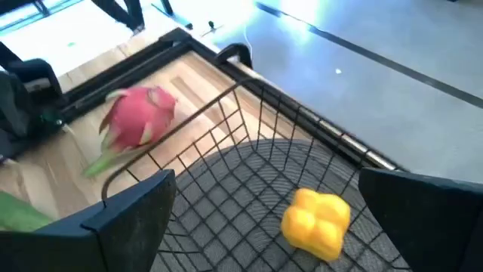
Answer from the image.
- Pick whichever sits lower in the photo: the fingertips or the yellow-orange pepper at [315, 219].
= the yellow-orange pepper at [315, 219]
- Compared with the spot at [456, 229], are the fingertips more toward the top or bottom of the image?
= top
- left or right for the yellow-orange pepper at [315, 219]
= right
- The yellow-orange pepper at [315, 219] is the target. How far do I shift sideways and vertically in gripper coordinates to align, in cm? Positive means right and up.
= [6.1, -11.3]
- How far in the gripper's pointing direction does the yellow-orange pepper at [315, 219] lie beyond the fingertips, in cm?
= 11.1
